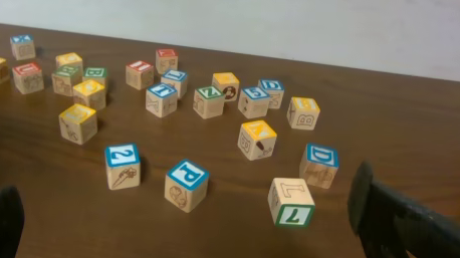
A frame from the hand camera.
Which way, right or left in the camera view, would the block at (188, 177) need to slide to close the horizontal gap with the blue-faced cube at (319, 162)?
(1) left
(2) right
2
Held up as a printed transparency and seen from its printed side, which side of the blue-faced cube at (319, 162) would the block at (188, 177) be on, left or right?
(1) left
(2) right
1
